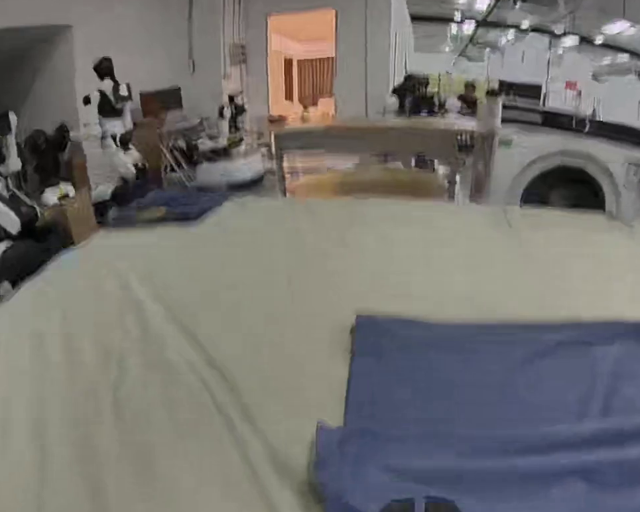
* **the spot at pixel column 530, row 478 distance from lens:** 207 mm
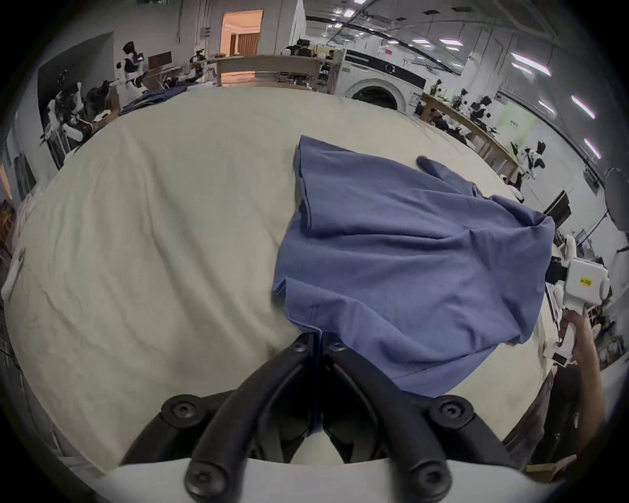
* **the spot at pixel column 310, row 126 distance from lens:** 315 mm
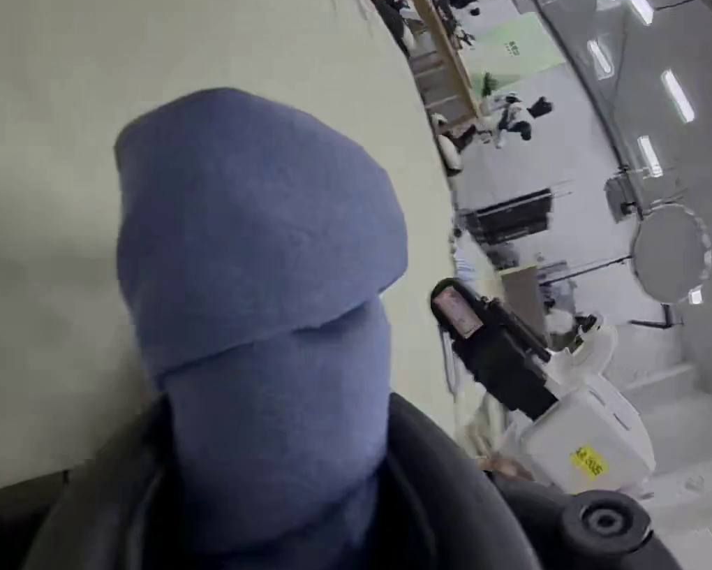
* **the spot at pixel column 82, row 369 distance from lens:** 141 mm
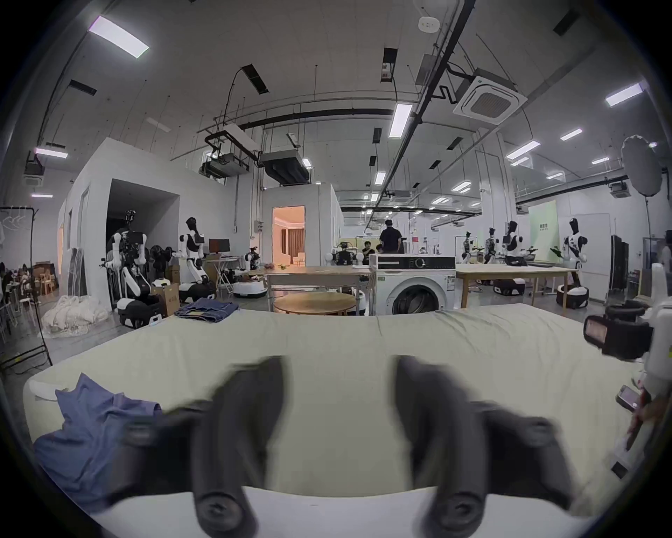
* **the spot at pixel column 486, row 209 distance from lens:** 5256 mm
